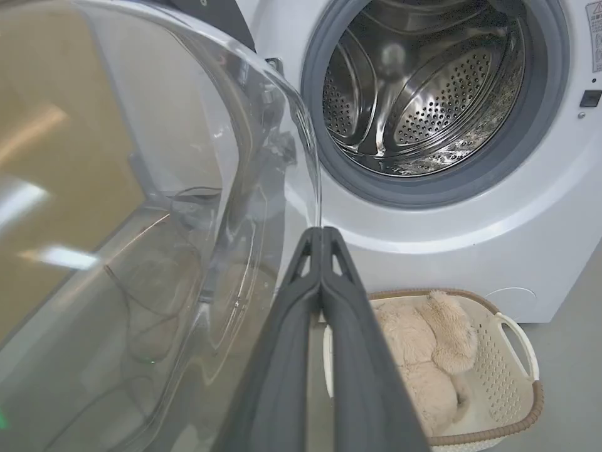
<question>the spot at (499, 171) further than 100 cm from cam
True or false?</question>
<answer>False.</answer>
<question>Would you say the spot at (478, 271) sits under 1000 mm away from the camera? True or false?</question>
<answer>True.</answer>
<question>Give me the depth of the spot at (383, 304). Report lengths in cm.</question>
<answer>Its depth is about 54.9 cm.</answer>
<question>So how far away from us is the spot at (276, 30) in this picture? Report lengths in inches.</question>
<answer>Approximately 14.3 in.</answer>
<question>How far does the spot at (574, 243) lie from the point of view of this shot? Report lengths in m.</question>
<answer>Roughly 0.460 m.</answer>
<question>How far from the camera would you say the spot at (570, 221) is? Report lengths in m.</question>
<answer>It's about 0.438 m away.</answer>
